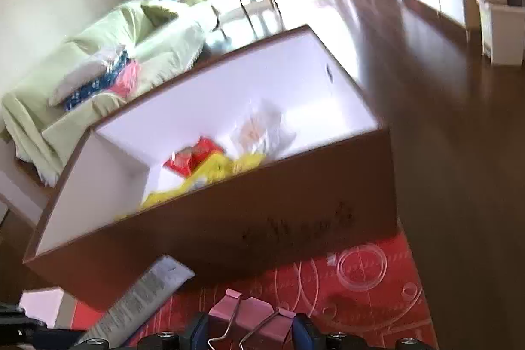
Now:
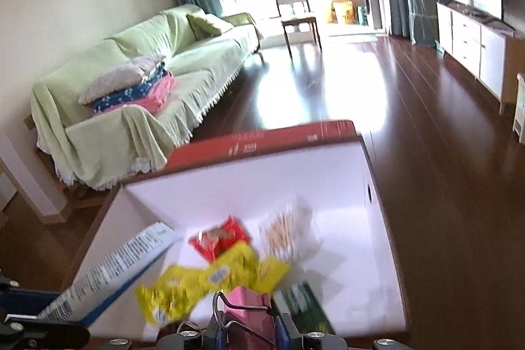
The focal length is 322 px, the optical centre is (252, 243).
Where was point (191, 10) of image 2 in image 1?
[144, 0]
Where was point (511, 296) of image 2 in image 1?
[513, 206]
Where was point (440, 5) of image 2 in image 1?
out of view
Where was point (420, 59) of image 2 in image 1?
[380, 5]
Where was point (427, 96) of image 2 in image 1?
[392, 36]
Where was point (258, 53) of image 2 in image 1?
[218, 28]
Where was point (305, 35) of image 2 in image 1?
[262, 3]
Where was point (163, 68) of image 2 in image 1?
[126, 56]
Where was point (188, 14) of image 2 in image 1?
[143, 4]
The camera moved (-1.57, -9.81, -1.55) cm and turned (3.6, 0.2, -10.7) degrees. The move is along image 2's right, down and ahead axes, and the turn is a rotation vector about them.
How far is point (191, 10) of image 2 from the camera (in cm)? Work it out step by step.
Same point in image 1: (144, 0)
Lens distortion: too large to triangulate
Depth ≈ 283.5 cm
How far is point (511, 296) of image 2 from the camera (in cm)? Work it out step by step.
Same point in image 1: (513, 206)
Lens distortion: too large to triangulate
Depth ≈ 88.6 cm
